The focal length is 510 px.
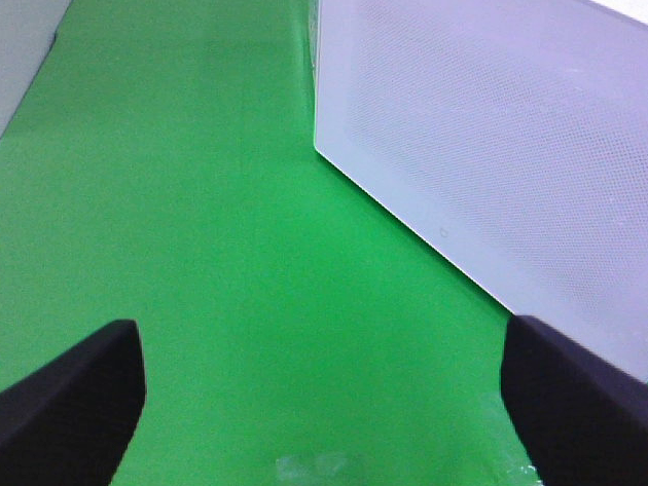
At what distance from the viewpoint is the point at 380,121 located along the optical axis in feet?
1.388

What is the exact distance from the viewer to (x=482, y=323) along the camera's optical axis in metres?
0.418

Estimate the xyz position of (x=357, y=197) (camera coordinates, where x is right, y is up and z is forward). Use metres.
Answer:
(0.033, 0.045, 0.499)

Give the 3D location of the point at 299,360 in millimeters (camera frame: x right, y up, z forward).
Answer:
(-19, -90, 394)

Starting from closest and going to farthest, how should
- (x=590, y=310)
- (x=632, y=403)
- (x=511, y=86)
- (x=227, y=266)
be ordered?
(x=632, y=403), (x=511, y=86), (x=590, y=310), (x=227, y=266)

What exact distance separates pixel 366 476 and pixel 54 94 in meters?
0.531

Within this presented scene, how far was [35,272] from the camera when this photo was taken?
0.435m

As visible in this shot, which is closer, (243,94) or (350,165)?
(350,165)

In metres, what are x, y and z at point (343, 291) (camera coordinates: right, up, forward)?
(0.016, -0.041, 0.433)

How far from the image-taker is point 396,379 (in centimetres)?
38.7

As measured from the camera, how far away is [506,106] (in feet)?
1.044

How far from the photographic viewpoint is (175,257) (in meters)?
0.449

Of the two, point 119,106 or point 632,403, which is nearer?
point 632,403

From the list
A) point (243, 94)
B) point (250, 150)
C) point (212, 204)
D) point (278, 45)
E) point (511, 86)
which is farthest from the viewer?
point (278, 45)

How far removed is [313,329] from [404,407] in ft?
0.298

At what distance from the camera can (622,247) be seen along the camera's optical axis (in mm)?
305

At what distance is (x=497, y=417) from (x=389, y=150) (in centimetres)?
22.4

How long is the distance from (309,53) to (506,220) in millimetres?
397

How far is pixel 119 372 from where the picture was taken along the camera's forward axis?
0.108 m

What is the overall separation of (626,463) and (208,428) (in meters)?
0.324

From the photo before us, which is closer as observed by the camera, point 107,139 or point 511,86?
point 511,86

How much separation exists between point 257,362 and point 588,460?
0.322 meters

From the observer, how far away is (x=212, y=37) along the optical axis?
67.3cm
